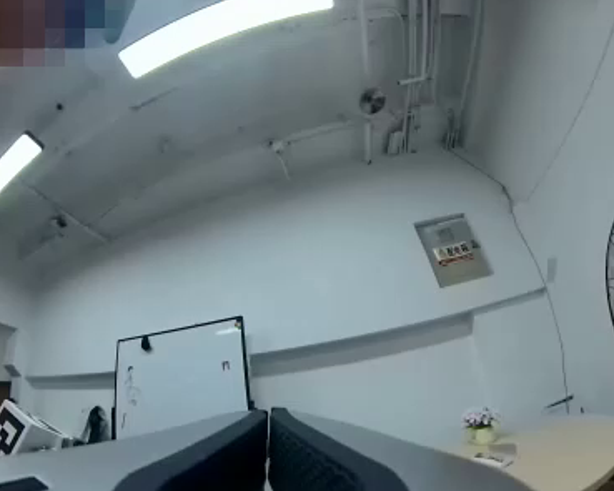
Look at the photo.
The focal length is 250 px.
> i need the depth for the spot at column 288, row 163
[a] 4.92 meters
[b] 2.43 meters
b
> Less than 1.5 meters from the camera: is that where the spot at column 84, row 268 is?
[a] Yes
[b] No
b
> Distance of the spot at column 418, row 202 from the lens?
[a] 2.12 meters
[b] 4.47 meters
a
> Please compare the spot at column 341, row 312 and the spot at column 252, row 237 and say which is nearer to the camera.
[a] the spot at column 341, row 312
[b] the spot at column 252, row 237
a
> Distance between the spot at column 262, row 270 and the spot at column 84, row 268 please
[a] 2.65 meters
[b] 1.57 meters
a
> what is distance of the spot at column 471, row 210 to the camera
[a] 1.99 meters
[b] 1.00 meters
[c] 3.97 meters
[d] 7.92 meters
a
